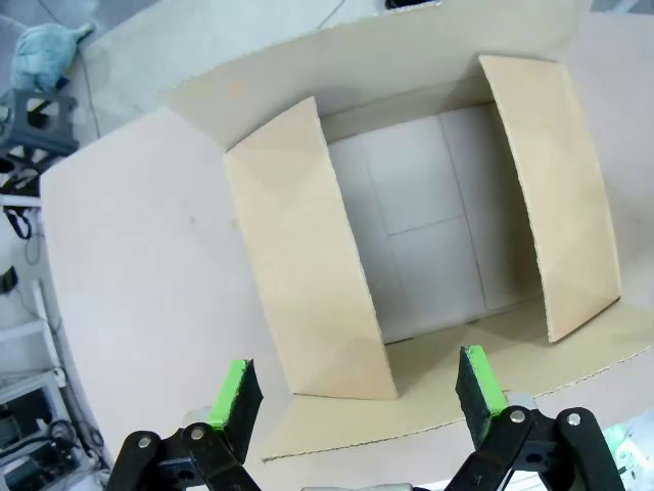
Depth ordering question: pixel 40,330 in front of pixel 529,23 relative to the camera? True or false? false
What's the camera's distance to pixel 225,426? Looks like 103 millimetres.
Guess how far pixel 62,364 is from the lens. Somewhere near 1505 millimetres.
